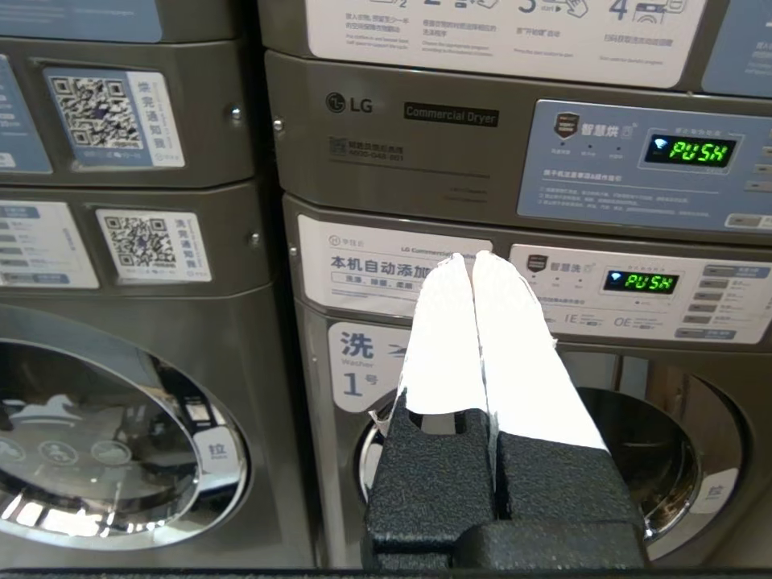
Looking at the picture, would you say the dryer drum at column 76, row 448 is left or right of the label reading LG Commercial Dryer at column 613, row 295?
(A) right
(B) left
(B)
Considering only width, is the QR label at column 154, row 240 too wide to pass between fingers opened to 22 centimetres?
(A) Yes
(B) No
(B)
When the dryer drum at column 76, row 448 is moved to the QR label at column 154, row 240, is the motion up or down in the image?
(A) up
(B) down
(A)
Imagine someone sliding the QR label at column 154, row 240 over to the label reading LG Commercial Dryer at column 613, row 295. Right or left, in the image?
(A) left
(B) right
(B)
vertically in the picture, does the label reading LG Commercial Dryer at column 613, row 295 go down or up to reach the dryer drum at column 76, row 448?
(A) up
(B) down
(B)
